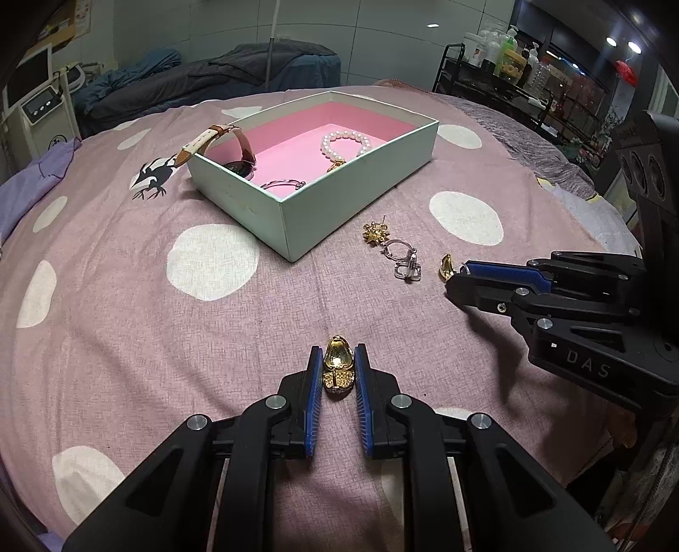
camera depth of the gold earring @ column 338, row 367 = 11.8 cm
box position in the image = column 340, row 212
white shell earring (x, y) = not visible
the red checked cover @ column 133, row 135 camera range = not visible
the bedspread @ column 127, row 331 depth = 11.6 cm
